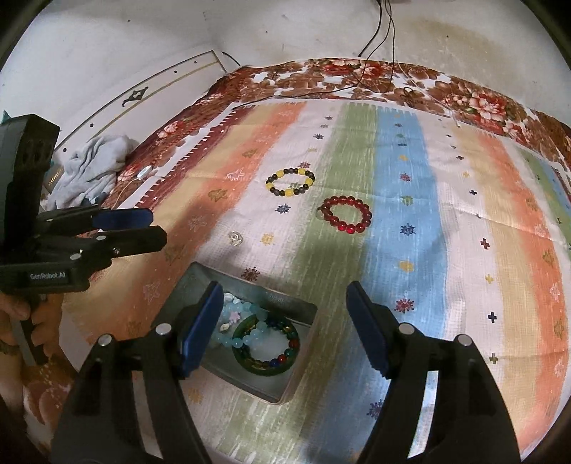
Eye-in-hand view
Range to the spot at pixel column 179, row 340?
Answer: ~6.9 cm
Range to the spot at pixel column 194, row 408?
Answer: ~17.0 cm
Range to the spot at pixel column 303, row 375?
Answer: ~18.7 cm
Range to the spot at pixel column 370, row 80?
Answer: ~67.0 cm
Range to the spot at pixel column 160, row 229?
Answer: ~13.3 cm
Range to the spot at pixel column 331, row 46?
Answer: ~75.2 cm
